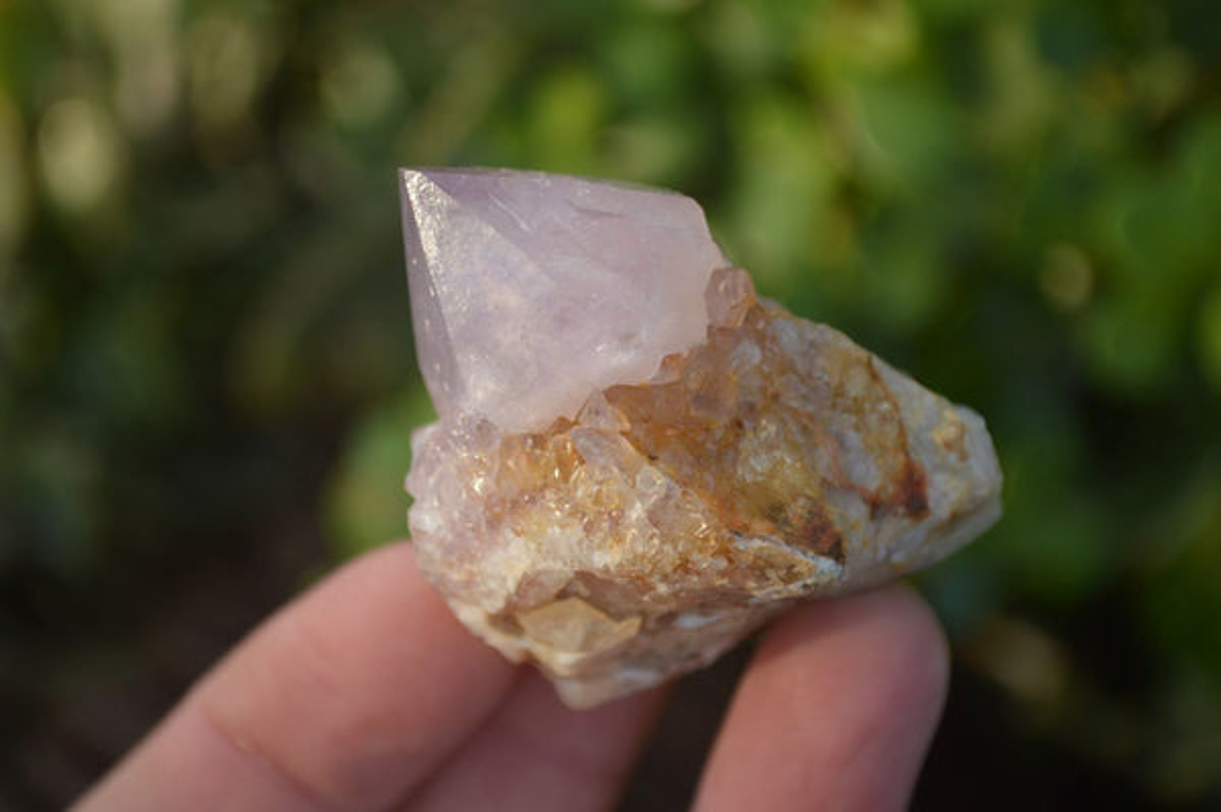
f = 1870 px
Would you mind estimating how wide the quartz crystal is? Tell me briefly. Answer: Just about 0.038 metres.
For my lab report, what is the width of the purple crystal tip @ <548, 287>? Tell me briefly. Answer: Close to 0.027 metres.
